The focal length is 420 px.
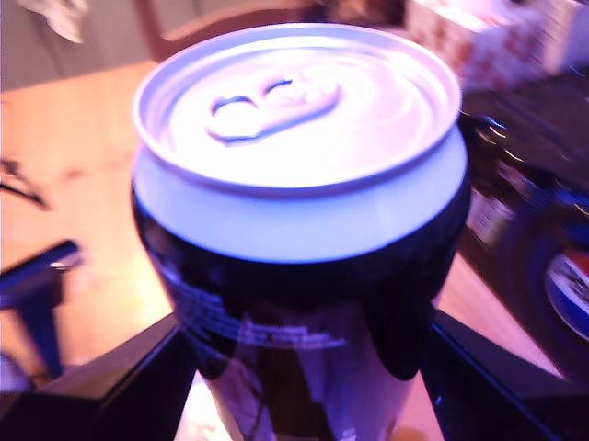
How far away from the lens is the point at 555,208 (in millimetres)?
278

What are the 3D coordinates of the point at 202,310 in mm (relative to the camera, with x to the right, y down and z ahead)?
(-16, 14, 68)

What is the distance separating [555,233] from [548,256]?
1.8cm

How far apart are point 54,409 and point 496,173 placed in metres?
0.320

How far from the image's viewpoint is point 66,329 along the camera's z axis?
34.4 centimetres

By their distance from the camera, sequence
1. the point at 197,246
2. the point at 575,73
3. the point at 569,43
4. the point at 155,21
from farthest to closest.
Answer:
the point at 155,21 > the point at 569,43 > the point at 575,73 > the point at 197,246

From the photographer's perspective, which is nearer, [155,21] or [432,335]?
[432,335]

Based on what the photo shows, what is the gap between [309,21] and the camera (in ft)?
2.173

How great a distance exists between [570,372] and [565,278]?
0.070 meters

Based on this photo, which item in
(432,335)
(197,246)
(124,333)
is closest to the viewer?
(197,246)

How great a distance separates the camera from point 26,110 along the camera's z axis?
1.933 feet

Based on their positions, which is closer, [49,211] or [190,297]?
[190,297]

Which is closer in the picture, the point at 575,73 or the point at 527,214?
the point at 527,214

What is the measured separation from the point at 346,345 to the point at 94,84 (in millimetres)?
691

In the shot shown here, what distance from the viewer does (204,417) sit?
0.292 metres

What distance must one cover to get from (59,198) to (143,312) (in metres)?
0.195

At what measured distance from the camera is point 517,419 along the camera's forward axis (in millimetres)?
77

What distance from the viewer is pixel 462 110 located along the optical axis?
33.8cm

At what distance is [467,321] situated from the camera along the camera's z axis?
33.8cm

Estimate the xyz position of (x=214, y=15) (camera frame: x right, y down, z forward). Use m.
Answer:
(-0.148, -0.359, 0.723)

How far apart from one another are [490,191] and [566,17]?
238mm

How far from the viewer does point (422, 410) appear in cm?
29.1

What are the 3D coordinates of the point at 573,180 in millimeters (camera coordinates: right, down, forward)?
(178, -28, 272)
